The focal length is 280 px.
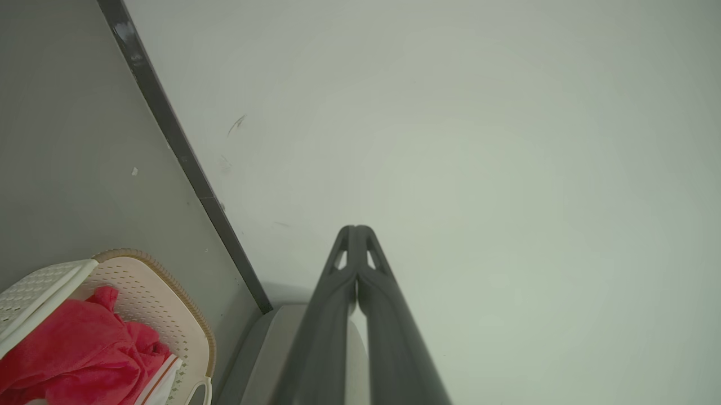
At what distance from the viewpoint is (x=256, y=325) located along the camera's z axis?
0.748 metres

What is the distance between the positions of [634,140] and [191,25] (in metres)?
0.817

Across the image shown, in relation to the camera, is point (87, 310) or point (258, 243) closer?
point (87, 310)

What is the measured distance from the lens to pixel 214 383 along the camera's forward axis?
0.623 meters

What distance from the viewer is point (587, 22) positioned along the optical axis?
0.398m

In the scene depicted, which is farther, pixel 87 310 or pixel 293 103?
pixel 293 103

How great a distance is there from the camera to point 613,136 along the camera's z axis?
48.3 cm

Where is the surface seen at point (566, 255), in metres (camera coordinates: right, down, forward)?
(0.485, 0.143, 0.630)

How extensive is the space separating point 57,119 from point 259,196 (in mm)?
353

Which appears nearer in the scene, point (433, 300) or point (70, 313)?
point (70, 313)

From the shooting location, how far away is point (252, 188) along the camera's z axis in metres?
0.625

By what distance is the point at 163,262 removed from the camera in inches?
21.08

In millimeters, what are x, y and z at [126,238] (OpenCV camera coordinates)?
(-409, 76, 467)

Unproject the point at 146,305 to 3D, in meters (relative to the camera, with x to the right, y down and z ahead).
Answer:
(-0.328, 0.170, 0.410)

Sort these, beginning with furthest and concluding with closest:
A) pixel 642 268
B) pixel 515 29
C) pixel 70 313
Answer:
pixel 642 268, pixel 515 29, pixel 70 313

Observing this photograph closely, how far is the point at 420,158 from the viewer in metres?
0.545

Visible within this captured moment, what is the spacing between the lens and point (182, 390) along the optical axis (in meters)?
0.416

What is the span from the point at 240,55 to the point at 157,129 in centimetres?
24.5

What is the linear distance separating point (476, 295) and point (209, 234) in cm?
70.3

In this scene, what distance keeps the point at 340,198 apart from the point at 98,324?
17.05 inches

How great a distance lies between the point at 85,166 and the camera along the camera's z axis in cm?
41.0

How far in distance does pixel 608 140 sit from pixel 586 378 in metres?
0.882

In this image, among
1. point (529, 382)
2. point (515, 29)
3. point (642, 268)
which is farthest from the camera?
point (529, 382)
